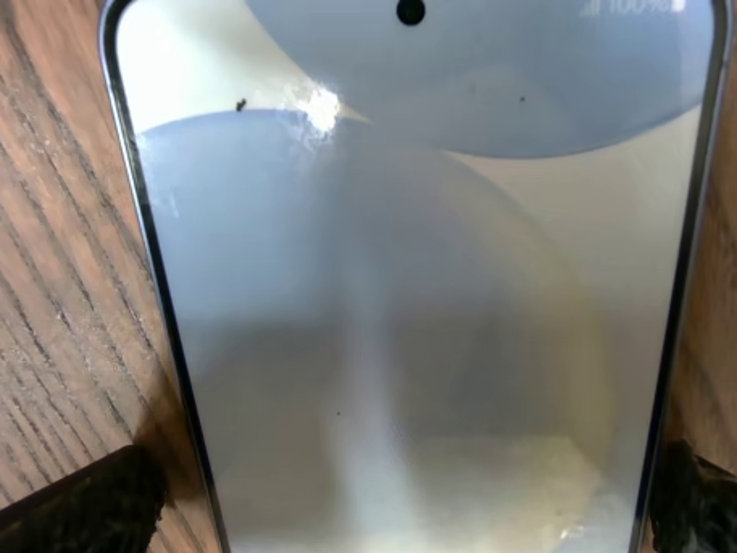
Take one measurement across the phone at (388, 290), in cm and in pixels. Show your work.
Real span ~ 8.2 cm
Endpoints: (160, 290), (682, 290)
Span in the image = 682 - 160 = 522 px
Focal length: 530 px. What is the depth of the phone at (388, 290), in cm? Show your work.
Distance from the camera = focal length * real span / span in the image = 530 * 8.2 / 522 = 8.3 cm
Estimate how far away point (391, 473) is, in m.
0.092
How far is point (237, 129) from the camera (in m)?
0.071
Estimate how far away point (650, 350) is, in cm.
8.6
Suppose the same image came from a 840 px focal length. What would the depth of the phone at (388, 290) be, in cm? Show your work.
Distance from the camera = focal length * real span / span in the image = 840 * 8.2 / 522 = 13.2 cm
